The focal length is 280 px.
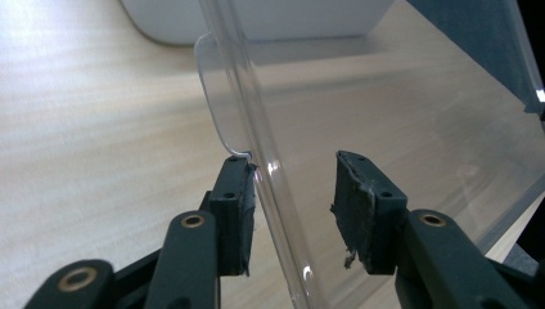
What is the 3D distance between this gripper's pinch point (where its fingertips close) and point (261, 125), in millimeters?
24

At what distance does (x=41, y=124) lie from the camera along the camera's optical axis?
14.7 cm

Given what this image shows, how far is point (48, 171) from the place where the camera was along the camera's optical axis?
136 mm

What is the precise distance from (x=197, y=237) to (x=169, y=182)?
102 mm

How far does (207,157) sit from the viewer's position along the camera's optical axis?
0.175 m

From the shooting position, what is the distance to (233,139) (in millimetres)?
111

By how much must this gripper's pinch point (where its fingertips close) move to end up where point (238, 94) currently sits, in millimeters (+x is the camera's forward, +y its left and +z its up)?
(1, 24, 32)

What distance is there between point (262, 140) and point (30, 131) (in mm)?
127

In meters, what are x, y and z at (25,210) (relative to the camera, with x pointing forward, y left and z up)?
(0.123, 0.110, -0.025)

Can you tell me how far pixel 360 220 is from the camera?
82 mm

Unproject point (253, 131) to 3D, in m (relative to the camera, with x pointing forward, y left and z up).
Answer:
(0.109, 0.007, 0.009)

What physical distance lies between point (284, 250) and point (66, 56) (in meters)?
0.186

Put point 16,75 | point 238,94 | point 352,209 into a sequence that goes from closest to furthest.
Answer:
point 352,209
point 238,94
point 16,75

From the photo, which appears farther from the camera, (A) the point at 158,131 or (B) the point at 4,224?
(A) the point at 158,131

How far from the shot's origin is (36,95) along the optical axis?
6.10 inches

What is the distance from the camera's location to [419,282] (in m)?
0.064

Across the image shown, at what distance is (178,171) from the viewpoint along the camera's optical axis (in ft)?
0.531

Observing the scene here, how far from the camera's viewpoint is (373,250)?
76 mm

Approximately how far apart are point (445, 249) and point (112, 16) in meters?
0.256

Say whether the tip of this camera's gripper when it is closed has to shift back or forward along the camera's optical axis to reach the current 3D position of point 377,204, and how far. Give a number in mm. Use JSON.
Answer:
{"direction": "back", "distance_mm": 40}

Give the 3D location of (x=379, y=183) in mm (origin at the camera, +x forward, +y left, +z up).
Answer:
(80, -31, -8)

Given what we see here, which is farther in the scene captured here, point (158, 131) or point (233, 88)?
point (158, 131)

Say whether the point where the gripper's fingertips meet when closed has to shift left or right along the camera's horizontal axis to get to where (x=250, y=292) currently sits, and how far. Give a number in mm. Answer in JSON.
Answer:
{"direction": "left", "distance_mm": 21}

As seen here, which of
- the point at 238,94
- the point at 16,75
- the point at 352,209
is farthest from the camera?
the point at 16,75

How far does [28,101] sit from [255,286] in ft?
0.519

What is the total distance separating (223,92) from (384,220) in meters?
0.080

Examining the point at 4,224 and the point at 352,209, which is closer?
the point at 352,209
